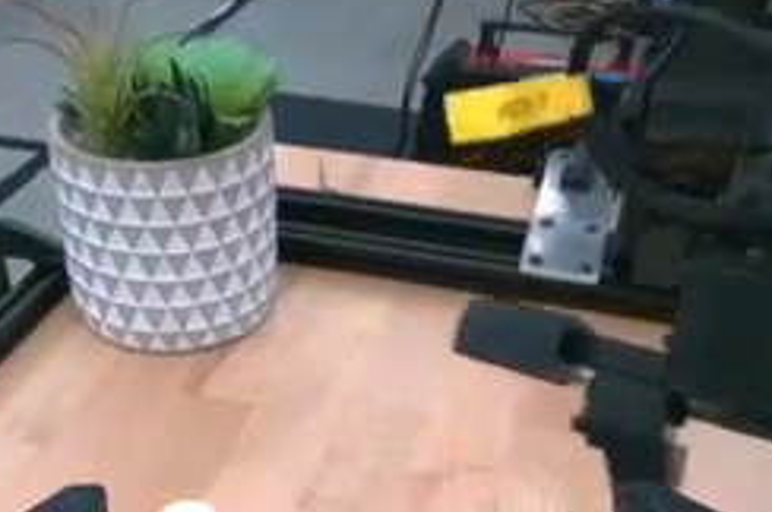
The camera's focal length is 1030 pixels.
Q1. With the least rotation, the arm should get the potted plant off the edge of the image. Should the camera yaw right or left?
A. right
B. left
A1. A.

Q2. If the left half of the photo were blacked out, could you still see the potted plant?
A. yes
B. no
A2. B.

